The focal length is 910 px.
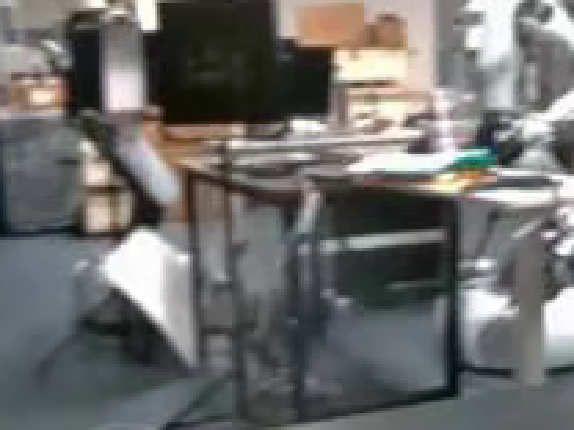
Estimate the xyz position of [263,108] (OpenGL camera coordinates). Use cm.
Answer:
(-5.3, 26.0, -228.3)

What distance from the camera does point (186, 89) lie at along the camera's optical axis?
7.622 feet

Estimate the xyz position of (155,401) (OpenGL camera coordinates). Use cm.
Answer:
(-42.4, -61.2, -298.9)

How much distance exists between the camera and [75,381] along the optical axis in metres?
3.233

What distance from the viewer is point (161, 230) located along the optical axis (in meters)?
4.230

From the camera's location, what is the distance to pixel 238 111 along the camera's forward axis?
7.539 feet

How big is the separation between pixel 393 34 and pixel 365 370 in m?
4.360

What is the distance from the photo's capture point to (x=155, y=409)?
2902 millimetres

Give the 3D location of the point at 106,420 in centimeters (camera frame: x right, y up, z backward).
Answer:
(-55.8, -64.2, -285.0)

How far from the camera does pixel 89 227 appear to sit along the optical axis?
232.14 inches

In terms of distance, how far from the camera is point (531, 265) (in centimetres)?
186.7

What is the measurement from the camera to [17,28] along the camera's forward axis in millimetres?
7116

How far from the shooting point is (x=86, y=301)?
3907 millimetres
